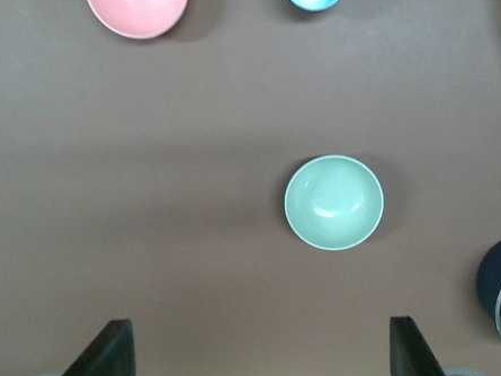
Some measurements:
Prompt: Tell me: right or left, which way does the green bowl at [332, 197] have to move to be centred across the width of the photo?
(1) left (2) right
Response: 1

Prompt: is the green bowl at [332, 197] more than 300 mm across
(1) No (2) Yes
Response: 1

